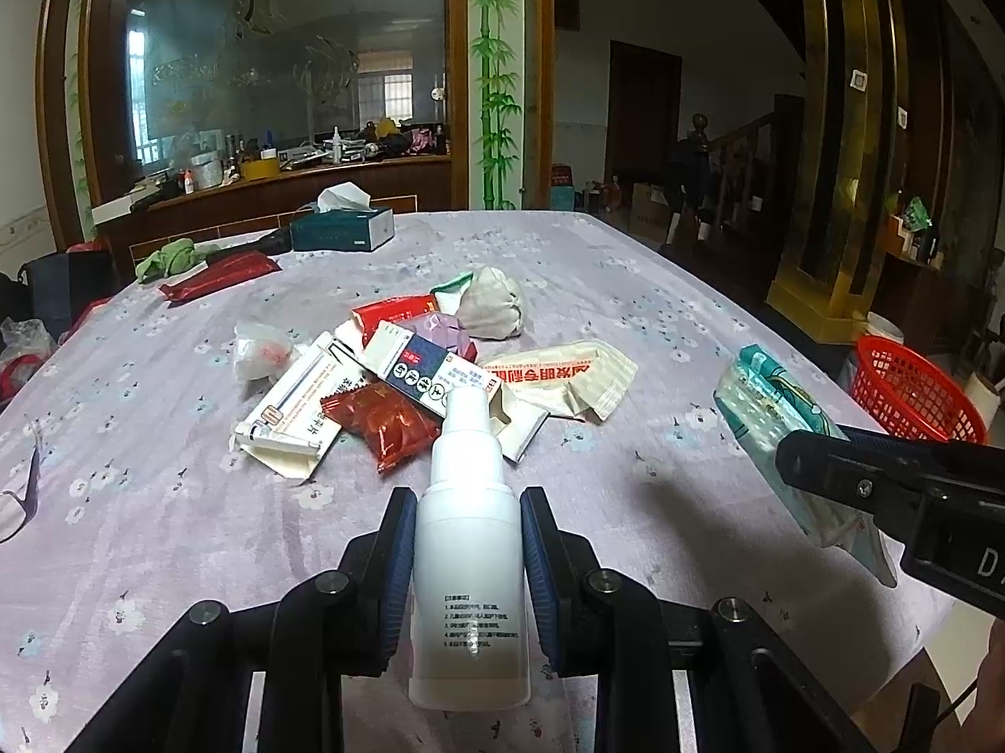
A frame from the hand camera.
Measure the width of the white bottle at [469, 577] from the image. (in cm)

Around 2.7 centimeters across.

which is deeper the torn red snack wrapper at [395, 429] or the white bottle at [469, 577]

The torn red snack wrapper is further.

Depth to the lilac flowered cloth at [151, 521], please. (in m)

I'd say 0.197 meters.

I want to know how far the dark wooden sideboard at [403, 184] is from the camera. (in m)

1.102 meters or so.

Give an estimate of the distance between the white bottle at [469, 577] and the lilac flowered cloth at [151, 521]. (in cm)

22.1 centimeters or so.

